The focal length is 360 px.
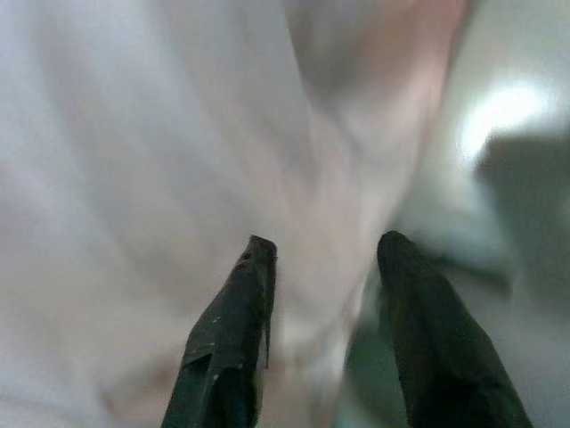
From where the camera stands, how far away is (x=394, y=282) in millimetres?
85

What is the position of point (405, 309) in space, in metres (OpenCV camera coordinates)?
(0.025, 0.020, 0.078)

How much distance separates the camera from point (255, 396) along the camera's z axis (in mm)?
65

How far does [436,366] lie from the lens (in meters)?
0.065

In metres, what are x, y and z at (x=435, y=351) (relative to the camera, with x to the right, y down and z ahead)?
(0.027, 0.025, 0.066)

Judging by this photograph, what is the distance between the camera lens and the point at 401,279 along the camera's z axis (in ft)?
0.275

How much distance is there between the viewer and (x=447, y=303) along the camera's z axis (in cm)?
7.2

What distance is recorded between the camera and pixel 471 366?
2.44 inches

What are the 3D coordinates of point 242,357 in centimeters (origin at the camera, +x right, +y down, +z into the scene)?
(-0.8, 2.5, 6.5)

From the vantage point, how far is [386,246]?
3.86 inches

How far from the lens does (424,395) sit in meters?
0.068

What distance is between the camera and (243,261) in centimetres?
9.0
